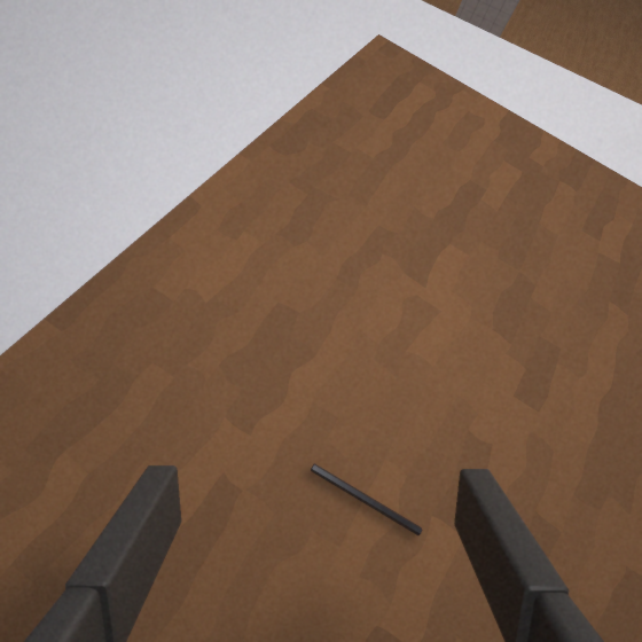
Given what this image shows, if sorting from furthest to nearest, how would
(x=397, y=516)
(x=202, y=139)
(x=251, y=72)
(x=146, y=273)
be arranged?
(x=251, y=72), (x=202, y=139), (x=146, y=273), (x=397, y=516)

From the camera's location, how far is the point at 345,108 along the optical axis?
24.1cm

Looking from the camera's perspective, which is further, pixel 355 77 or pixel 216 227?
pixel 355 77

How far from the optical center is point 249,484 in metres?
0.15

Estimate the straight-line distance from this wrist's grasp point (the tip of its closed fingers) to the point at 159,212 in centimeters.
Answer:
14.3

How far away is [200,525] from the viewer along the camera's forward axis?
13.9 cm

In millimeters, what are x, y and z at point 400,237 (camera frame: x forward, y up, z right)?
(207, 42, 40)

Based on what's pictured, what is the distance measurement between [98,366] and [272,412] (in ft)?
0.22

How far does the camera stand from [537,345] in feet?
0.64

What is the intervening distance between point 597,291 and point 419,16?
9.25 inches

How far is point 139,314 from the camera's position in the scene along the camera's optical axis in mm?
166

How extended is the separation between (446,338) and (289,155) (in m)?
0.12

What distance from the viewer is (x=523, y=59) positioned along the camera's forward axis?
11.77 inches

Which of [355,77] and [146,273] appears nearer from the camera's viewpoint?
[146,273]

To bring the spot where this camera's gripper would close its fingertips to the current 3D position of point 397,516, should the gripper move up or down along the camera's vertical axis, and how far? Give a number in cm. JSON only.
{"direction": "down", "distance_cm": 1.8}

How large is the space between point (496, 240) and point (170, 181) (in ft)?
0.56

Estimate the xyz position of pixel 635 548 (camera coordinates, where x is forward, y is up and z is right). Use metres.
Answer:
(0.161, -0.090, 0.124)

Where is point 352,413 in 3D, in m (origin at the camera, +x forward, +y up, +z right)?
(0.164, -0.037, 0.013)

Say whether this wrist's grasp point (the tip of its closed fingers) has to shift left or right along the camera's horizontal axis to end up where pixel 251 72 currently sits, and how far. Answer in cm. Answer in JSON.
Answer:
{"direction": "left", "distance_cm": 4.0}

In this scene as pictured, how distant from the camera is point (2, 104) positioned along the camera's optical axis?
20.0 cm

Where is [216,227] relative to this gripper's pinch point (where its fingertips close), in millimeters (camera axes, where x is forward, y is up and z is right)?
(67, 96, -48)

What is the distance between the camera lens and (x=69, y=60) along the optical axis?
22.0 centimetres

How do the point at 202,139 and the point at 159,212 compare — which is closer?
the point at 159,212

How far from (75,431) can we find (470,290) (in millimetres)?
178

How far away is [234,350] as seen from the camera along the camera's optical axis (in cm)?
16.7

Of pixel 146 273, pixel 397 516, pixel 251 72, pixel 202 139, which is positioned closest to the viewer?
pixel 397 516

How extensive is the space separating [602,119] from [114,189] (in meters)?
0.32
